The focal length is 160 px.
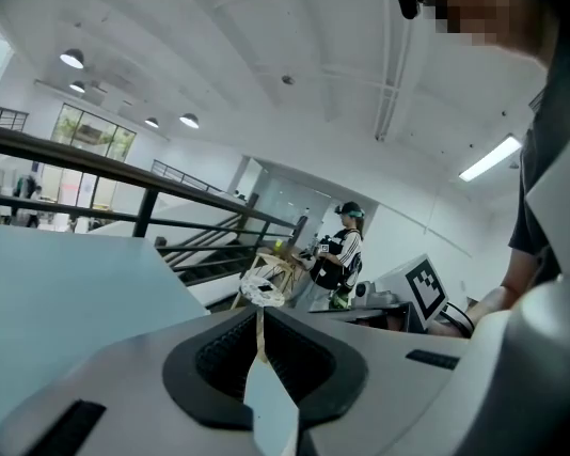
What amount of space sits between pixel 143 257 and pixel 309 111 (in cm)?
427.4

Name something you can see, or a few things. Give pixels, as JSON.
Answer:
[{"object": "person", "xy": [343, 251]}]

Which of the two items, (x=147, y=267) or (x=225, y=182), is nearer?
(x=147, y=267)

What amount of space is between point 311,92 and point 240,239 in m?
3.783

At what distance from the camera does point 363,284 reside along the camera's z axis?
20.6 cm

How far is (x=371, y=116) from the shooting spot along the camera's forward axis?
268.8cm

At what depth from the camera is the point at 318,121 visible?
3.363m

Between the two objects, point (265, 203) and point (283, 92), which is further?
point (265, 203)

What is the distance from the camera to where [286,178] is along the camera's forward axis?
16.137ft

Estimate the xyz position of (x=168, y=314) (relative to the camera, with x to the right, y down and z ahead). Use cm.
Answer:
(-29.8, 23.1, 32.6)

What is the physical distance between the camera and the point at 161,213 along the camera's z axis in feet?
6.341

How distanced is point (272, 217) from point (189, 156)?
4.912m

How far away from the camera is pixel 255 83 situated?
9.615ft

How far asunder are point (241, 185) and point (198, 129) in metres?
2.631

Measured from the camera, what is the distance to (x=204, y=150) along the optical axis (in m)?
4.583

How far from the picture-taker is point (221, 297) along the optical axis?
151.7cm

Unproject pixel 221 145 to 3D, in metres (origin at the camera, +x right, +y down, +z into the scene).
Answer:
(-1.883, -2.534, 4.351)

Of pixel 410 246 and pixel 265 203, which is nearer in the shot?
pixel 410 246
